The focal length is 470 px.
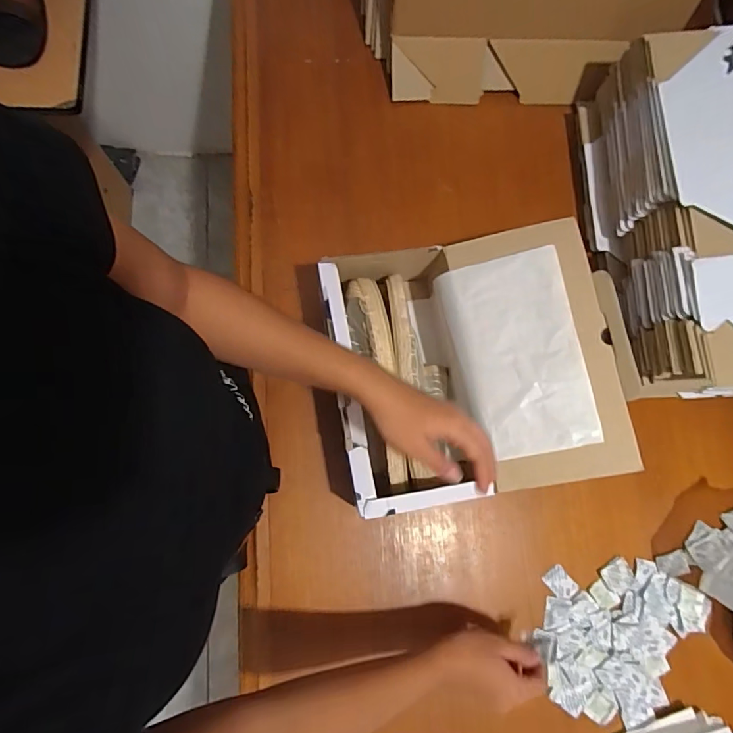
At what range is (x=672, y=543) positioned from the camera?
60.0 cm

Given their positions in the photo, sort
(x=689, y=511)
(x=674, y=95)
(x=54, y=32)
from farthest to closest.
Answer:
(x=54, y=32) > (x=689, y=511) > (x=674, y=95)

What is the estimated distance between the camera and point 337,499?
574 mm

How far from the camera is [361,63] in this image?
2.275ft

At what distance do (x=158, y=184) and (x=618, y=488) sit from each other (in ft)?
5.035

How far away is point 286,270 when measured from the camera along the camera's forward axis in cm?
62.3

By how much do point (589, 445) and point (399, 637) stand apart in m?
0.326

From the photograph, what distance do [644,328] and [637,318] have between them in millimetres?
19

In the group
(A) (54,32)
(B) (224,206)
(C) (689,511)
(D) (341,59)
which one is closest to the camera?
(C) (689,511)

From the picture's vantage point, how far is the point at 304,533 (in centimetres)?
56.3

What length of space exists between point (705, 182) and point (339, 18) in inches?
22.69

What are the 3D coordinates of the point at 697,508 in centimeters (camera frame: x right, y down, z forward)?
(43.5, 18.6, 61.2)

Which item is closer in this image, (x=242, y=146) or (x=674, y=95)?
(x=674, y=95)

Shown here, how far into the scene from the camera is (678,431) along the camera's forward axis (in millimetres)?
630

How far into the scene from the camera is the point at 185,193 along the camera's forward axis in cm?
149.8

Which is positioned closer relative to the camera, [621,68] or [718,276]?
[718,276]

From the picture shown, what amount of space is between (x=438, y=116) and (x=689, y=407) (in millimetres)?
546

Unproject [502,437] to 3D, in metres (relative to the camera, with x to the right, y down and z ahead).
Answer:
(0.145, 0.076, 0.495)

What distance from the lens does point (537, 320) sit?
1.639 feet

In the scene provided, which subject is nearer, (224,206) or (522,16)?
(522,16)

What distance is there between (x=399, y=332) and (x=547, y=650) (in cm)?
38.0

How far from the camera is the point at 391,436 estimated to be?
0.403m

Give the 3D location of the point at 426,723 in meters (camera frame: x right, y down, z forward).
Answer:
(0.072, 0.428, 0.558)
